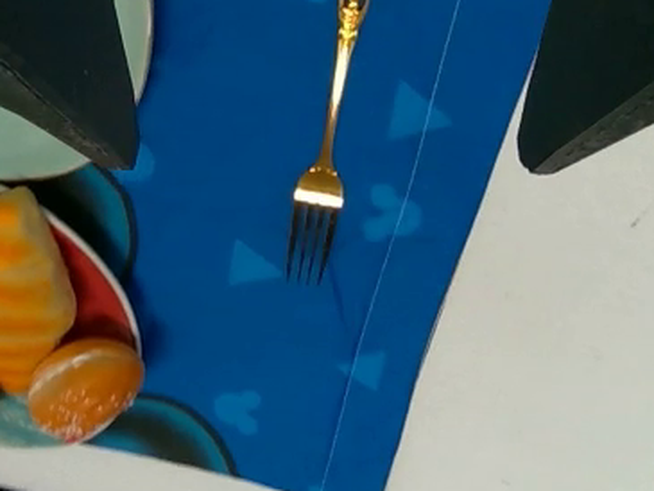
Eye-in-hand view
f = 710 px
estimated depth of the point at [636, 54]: 0.10 m.
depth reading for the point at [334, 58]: 0.37 m.
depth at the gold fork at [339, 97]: 0.38 m.
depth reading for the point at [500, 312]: 0.44 m.
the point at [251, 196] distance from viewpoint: 0.41 m.
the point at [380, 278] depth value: 0.43 m.
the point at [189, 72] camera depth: 0.38 m.
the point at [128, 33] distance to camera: 0.35 m.
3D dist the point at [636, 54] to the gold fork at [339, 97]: 0.28 m.
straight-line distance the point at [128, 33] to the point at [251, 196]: 0.11 m.
